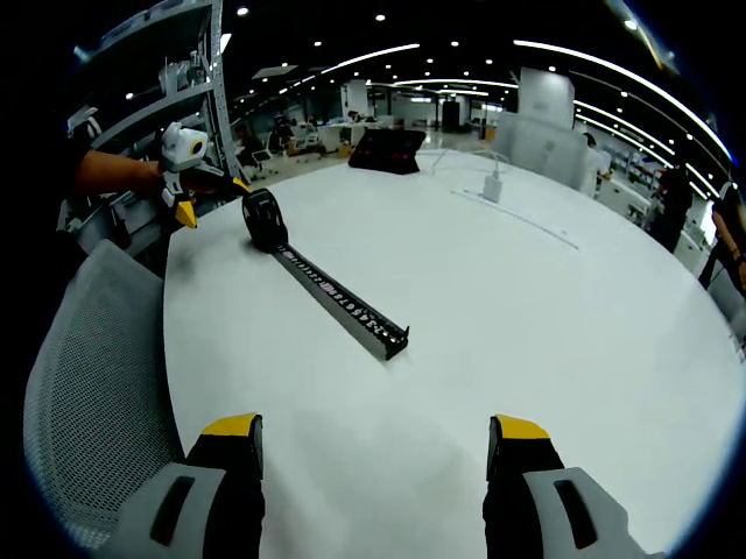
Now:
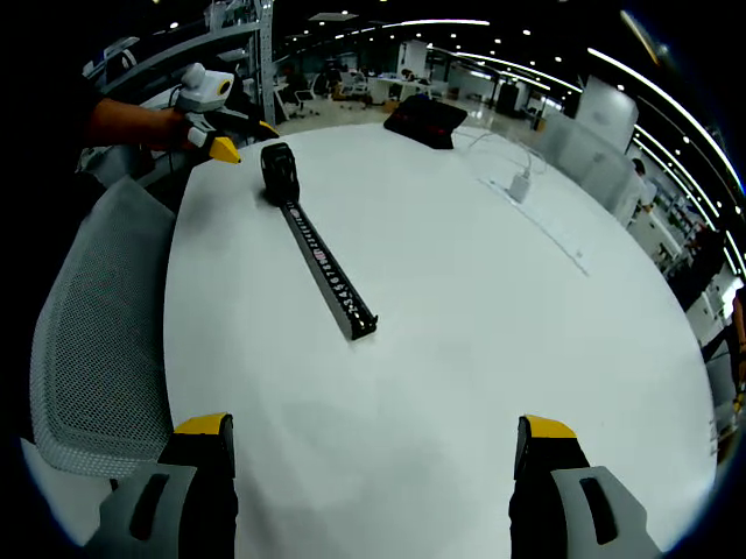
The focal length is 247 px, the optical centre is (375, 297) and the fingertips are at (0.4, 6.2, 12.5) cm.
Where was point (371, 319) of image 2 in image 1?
[401, 334]
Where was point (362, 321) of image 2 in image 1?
[393, 338]
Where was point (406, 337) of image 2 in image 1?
[439, 344]
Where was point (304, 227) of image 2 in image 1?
[303, 265]
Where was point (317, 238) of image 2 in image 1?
[319, 272]
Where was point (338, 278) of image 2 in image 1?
[353, 304]
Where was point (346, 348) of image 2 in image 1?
[381, 369]
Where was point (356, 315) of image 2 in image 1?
[384, 333]
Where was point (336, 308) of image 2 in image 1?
[360, 332]
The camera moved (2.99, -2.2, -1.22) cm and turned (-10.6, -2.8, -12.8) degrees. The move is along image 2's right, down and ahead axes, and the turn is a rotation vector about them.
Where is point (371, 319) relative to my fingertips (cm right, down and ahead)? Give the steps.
In image 1: (401, 334)
Lens distortion: small
With the camera's turn undone = (401, 334) rotated by (10.6, 2.8, 12.8) degrees = (409, 295)
Disparity in x = 409 - 371 = 38 px
Pixels from centre = 409 - 375 = 34 px
Depth = (focal length * move right - pixels from centre * move ahead) / disparity = (247 * 2.99 - 34 * (-1.22)) / 38 = (738.53 - (-41.48)) / 38 = 780.01 / 38 = 20.5 cm
Right of the camera = (x - centre x) * depth / focal length = (371 - 375) * 20.5 / 247 = -0.3 cm
Down from the camera = (y - centre y) * depth / focal length = (319 - 297) * 20.5 / 247 = 1.8 cm
Offset = (right, down, depth) - fingertips = (-0.3, 1.8, 20.5) - (0.4, 6.2, 12.5) = (-0.7, -4.4, 8.0) cm
If I closed now, would that point be between the fingertips? no
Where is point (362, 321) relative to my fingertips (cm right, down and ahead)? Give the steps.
In image 1: (393, 338)
Lens distortion: small
With the camera's turn undone = (393, 338) rotated by (10.6, 2.8, 12.8) degrees = (400, 297)
Disparity in x = 400 - 362 = 38 px
Pixels from centre = 400 - 375 = 25 px
Depth = (focal length * move right - pixels from centre * move ahead) / disparity = (247 * 2.99 - 25 * (-1.22)) / 38 = (738.53 - (-30.5)) / 38 = 769.03 / 38 = 20.2 cm
Right of the camera = (x - centre x) * depth / focal length = (362 - 375) * 20.2 / 247 = -1.1 cm
Down from the camera = (y - centre y) * depth / focal length = (321 - 297) * 20.2 / 247 = 2.0 cm
Offset = (right, down, depth) - fingertips = (-1.1, 2.0, 20.2) - (0.4, 6.2, 12.5) = (-1.5, -4.2, 7.7) cm
If I closed now, would that point be between the fingertips? no
